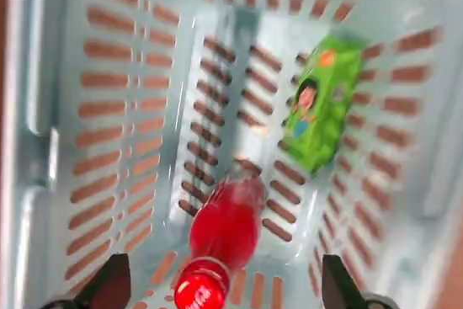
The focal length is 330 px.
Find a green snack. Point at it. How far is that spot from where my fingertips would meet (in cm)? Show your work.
Where the fingertips would meet: pixel (228, 257), depth ≈ 15.6 cm
Green snack: pixel (321, 104), depth ≈ 27.8 cm
Ahead = object depth - fingertip depth = 27.8 - 15.6 = 12.2 cm
Right of the fingertips ≈ 7.2 cm
Down from the fingertips ≈ -8.8 cm
Straight-line distance = √(ahead² + right² + down²) = √(12.2² + 7.2² + (-8.8)²) = 16.7 cm
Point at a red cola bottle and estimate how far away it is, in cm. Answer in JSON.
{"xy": [224, 230], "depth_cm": 20.1}
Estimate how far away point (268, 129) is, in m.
0.334
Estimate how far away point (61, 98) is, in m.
0.183
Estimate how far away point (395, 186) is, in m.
0.187
